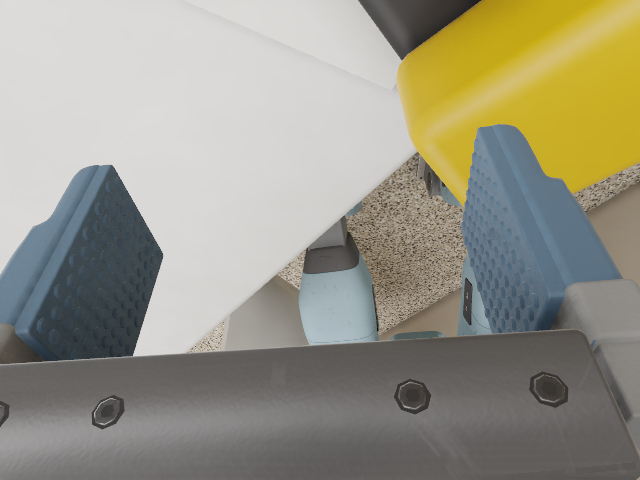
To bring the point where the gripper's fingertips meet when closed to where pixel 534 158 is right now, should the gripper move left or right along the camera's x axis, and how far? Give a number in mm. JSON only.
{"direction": "right", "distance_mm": 54}

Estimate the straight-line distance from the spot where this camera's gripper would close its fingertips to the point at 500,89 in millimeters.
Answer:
92

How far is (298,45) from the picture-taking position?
1.026ft

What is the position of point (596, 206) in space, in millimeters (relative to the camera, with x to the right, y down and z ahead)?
(906, -110, 1481)

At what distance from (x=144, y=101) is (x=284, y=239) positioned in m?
0.19

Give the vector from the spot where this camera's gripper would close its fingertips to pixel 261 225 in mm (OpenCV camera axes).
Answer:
(-53, -3, 322)

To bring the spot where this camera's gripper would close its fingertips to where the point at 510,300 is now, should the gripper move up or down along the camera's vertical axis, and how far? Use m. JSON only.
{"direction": "down", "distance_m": 0.025}

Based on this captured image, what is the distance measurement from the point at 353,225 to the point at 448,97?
1.36 meters

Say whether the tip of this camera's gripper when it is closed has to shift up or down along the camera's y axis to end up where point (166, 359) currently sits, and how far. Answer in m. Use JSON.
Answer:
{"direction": "down", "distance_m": 0.030}

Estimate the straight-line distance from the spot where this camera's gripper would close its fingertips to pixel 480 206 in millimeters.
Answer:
49

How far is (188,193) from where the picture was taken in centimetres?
42.1

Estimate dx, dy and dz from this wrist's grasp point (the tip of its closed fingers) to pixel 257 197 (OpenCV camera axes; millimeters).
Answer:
(-53, -28, 294)

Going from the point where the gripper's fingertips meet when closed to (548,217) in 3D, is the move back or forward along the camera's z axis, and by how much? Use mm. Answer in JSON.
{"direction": "back", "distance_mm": 43}

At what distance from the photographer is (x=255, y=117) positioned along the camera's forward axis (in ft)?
1.19

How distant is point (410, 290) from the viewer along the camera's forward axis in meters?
1.82

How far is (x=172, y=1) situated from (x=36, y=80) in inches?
5.01

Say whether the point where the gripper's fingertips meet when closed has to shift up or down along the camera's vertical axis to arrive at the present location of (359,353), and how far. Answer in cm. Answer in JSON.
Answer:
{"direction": "down", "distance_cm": 2.9}

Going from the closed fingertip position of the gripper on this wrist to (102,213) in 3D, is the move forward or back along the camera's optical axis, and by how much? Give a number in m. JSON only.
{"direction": "back", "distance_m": 0.018}

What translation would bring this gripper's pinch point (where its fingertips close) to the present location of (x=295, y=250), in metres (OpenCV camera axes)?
(-0.020, 0.023, 0.350)

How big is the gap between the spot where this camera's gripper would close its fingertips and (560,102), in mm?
110
